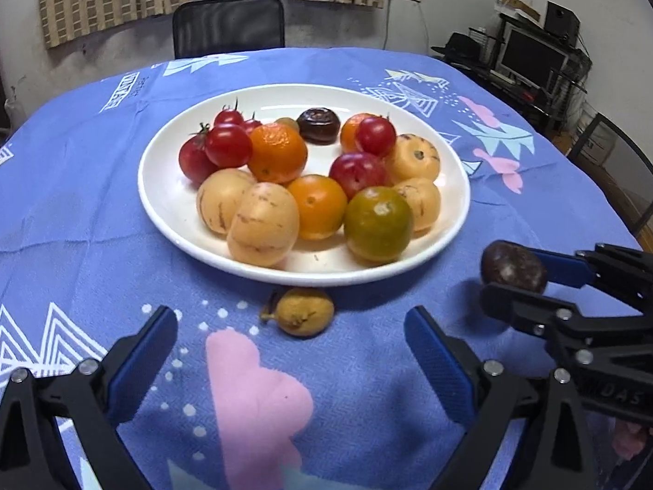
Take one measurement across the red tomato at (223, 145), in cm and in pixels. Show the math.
Real size ≈ 3.0 cm
Endpoints: (205, 145), (252, 145)
Apparent size = 252 − 205 = 47 px
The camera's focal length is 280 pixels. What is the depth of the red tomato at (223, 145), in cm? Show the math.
Depth = focal length × real size / apparent size = 280 × 3.0 / 47 = 17.9 cm
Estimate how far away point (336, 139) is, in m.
0.26
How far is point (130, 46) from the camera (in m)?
0.93
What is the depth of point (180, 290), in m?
0.15
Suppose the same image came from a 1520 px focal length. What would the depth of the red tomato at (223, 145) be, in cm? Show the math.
Depth = focal length × real size / apparent size = 1520 × 3.0 / 47 = 97.0 cm
